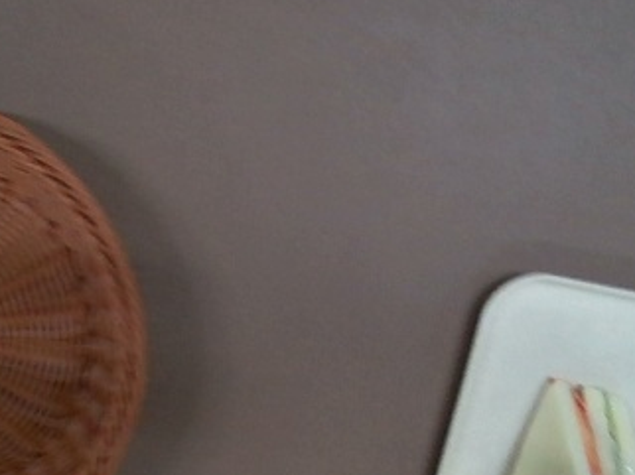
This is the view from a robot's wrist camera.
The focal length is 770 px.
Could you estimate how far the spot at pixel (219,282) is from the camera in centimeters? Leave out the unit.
47.3
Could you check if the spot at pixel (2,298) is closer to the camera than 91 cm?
Yes
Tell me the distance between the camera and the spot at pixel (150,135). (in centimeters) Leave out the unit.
45.8
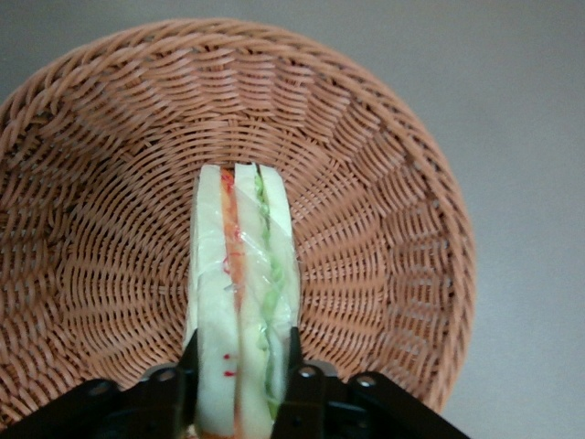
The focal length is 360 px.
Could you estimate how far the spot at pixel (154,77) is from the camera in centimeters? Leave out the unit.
19.4
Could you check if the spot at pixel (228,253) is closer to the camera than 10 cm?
No
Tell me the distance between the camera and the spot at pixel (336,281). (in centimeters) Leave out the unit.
23.8
